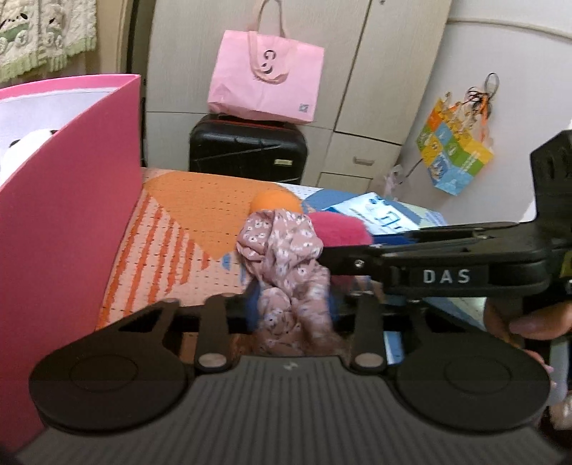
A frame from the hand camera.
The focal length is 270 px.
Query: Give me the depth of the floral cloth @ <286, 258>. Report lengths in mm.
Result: Around 131 millimetres
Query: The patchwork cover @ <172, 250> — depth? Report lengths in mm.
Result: Around 182 millimetres
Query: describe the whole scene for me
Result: A black gripper is in front of a crumpled pinkish-brown and white item, over a surface with a multicoloured patterned cover. A pink open box is on the left, and a hand is at the right edge by a black device marked GAL. Behind are a black case, a pale pink bag with handles, light cabinet doors and a colourful bag hanging on the wall.
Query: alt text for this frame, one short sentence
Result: A black gripper at a crumpled pinkish item over a colourful patterned cover, with a pink box to the left.
